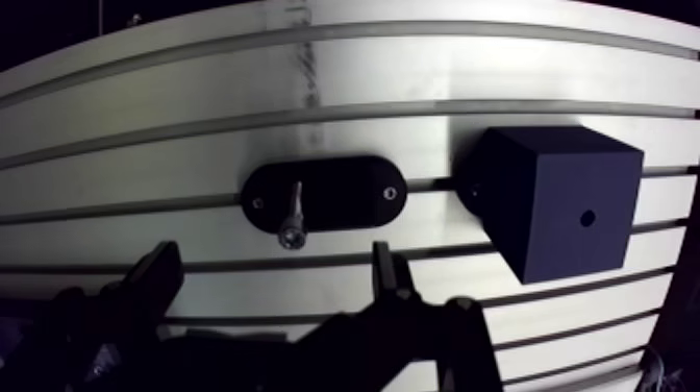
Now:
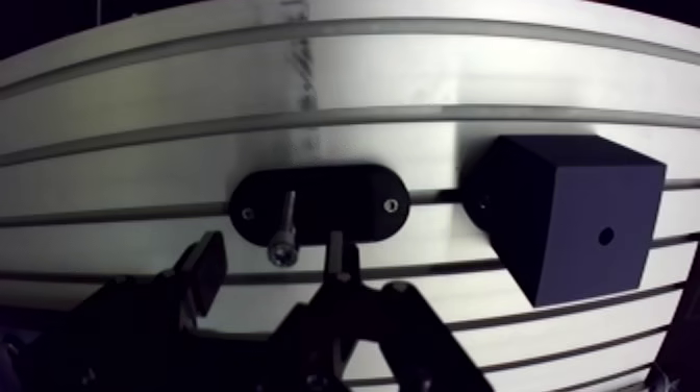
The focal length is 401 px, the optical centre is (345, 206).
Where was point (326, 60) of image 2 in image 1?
[328, 62]
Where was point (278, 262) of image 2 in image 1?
[288, 245]
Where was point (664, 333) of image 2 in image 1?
[655, 316]
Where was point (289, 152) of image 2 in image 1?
[295, 146]
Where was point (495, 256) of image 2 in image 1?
[488, 240]
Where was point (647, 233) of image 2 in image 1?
[628, 215]
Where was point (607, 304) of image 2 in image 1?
[598, 287]
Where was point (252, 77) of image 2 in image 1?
[260, 78]
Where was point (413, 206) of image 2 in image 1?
[410, 194]
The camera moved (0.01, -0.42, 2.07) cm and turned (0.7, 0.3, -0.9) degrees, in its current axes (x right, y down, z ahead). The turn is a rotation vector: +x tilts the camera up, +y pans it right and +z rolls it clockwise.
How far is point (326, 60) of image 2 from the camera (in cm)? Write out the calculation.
In image 1: (328, 62)
Lens distortion: too large to triangulate
Depth by eye ≈ 20.6 cm
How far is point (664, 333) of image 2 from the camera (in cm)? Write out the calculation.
In image 1: (655, 316)
Lens distortion: too large to triangulate
Depth by eye ≈ 28.9 cm
